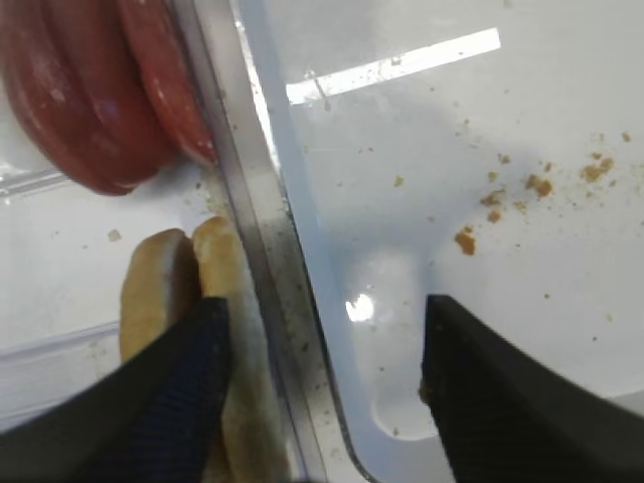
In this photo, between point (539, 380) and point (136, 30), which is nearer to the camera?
point (539, 380)

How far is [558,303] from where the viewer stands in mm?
214

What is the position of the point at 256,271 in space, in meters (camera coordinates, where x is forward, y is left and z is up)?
(0.218, 0.030, -0.023)

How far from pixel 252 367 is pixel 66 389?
14.3 cm

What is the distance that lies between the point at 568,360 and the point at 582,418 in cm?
16.9

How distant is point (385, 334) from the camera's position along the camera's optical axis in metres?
0.22

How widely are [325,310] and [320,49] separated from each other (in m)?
0.11

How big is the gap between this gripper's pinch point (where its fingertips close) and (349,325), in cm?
9.8

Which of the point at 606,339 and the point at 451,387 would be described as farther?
the point at 606,339

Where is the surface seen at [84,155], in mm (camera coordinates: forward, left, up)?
(161, 77, 20)

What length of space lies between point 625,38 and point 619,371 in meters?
0.14

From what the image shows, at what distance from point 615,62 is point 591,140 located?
0.03 meters

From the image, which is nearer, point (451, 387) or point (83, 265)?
point (451, 387)

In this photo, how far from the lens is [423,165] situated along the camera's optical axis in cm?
20.9

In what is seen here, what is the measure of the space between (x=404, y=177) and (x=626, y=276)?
0.341 ft

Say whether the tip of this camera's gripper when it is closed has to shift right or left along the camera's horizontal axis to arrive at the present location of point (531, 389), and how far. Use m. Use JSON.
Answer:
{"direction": "right", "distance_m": 0.031}

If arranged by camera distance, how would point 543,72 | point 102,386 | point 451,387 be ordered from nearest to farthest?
point 102,386
point 451,387
point 543,72

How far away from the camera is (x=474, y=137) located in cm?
20.7

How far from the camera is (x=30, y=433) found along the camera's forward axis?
6.4 cm

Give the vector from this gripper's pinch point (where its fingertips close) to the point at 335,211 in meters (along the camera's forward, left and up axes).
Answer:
(0.090, -0.004, 0.031)

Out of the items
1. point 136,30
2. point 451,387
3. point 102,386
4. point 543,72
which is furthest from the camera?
point 543,72

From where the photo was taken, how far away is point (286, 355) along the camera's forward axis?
0.22m

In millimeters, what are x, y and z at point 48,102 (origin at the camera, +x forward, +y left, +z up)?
(150, 83, 35)

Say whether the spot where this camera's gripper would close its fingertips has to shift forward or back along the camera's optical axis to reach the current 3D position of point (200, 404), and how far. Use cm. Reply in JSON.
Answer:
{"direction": "back", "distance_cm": 2.4}

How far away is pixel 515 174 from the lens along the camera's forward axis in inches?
8.20

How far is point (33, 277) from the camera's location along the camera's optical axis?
21.9cm

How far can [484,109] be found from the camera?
0.675 feet
